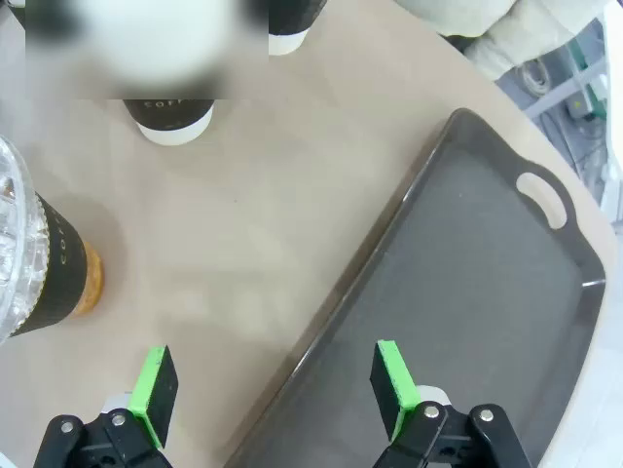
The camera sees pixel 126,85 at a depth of 15.6 cm.
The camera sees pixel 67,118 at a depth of 22.5 cm.
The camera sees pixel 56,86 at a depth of 22.5 cm.
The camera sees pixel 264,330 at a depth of 24.2 cm.
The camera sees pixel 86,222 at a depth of 22.0 cm.
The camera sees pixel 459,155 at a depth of 30.9 cm.
